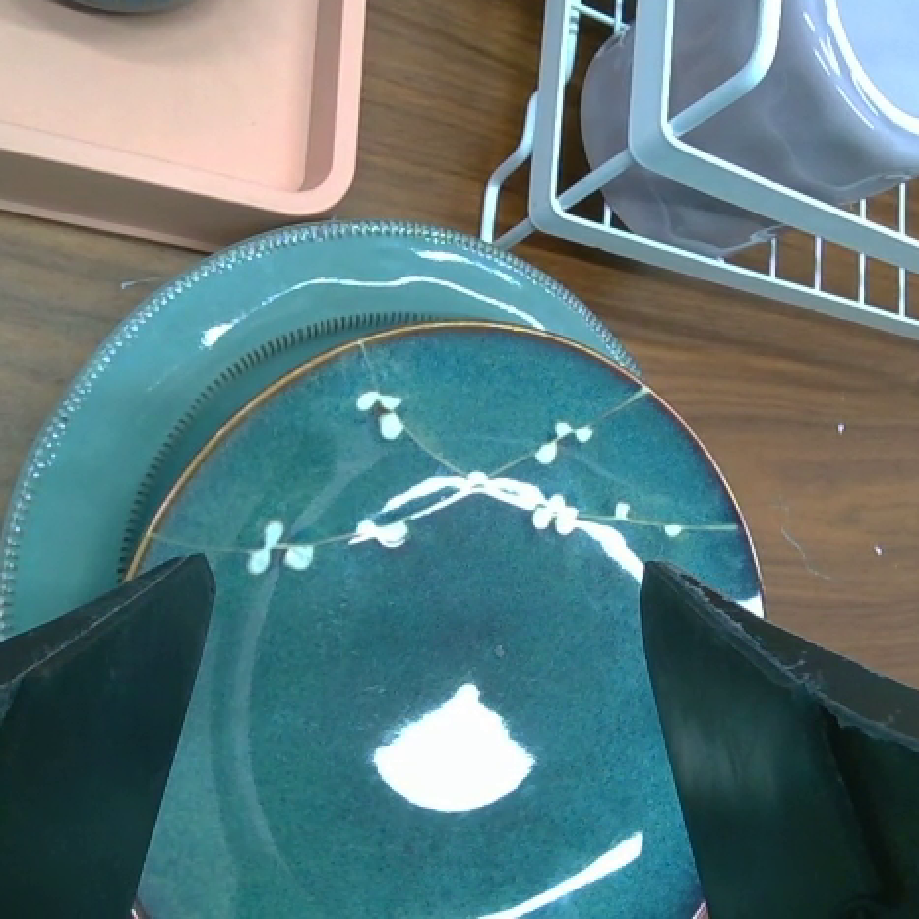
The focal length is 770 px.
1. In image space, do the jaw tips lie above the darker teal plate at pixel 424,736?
Yes.
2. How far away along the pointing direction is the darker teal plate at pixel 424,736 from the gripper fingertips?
About 0.8 cm.
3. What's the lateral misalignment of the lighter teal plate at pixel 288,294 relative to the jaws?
Left 4.1 cm.
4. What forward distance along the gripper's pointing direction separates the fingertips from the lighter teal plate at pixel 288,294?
About 9.7 cm.
